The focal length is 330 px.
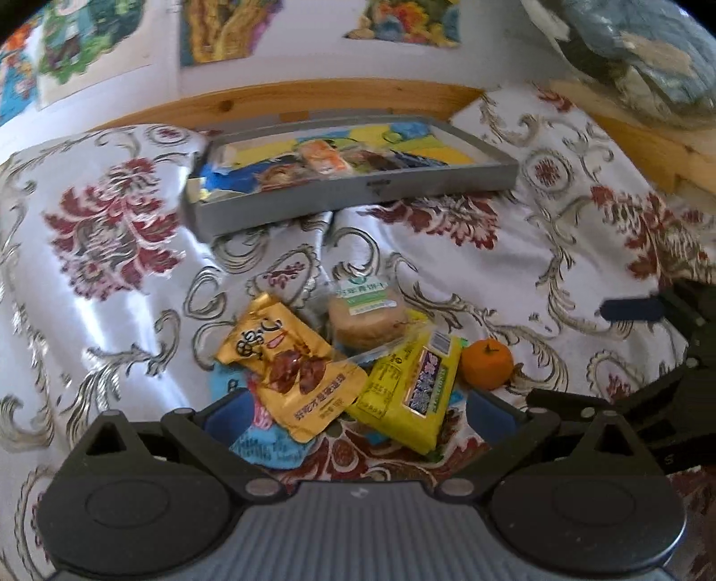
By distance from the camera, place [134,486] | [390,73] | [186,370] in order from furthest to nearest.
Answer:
[390,73]
[186,370]
[134,486]

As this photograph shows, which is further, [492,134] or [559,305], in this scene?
[492,134]

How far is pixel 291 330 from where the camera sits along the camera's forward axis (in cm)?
22.3

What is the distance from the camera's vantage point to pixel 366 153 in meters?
0.385

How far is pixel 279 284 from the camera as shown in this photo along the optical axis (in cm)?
24.2

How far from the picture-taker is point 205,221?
0.276 meters

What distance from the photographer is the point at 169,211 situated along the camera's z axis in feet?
0.899

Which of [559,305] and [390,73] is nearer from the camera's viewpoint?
[559,305]

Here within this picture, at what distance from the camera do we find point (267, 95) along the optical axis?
421 millimetres

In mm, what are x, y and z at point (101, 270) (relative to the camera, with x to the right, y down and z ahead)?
(-228, -35, 224)

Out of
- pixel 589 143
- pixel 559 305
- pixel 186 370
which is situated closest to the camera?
pixel 186 370

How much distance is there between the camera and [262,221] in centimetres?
29.8

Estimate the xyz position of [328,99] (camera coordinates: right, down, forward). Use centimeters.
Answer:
(-5.3, -33.9, 45.2)

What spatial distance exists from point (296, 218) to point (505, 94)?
404 millimetres

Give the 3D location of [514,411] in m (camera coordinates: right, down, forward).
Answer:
(0.052, 0.035, 0.101)

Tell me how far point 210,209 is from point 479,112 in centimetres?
42.2

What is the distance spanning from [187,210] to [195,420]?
0.261 metres

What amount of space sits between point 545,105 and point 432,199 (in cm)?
27.6

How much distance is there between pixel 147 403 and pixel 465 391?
21.2 centimetres

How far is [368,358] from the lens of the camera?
0.620ft

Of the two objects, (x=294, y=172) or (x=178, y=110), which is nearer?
(x=294, y=172)

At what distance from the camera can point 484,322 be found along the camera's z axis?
252 mm

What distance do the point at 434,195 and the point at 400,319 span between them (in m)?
0.186
